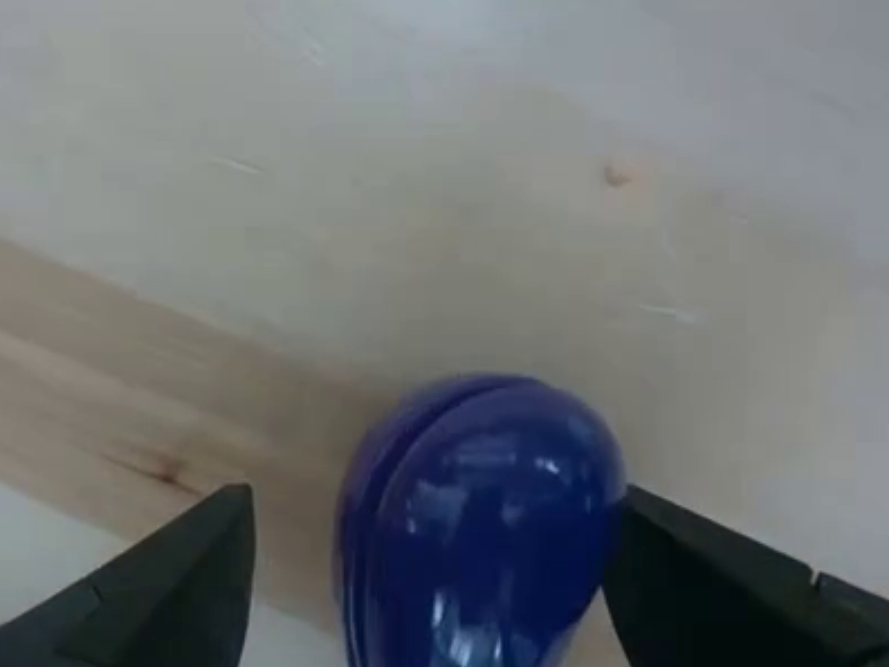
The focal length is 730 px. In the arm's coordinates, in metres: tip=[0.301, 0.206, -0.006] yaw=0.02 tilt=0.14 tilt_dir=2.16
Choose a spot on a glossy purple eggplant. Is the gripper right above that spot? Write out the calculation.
Glossy purple eggplant: pixel (483, 488)
Going straight down, the gripper lands at: (426, 508)
Offset right in the image ≈ 0.006 m
Offset up in the image ≈ 0.011 m
Image right, in the arm's axes = (cos(yaw), sin(yaw)) = (cos(0.02), sin(0.02)) = (1.000, 0.020)
Image up, in the arm's axes = (-sin(yaw), cos(yaw)) = (-0.020, 1.000)
Move = offset right * image right + offset up * image up = 0.006 * (1.000, 0.020) + 0.011 * (-0.020, 1.000) = (0.006, 0.011) m
Goal = tip + move = (0.301, 0.206) + (0.006, 0.011) = (0.307, 0.217) m
Length of the move = sqrt(0.006^2 + 0.011^2) = 0.013 m
Lined up (within 0.02 m)? 0.013 < 0.02, so yes
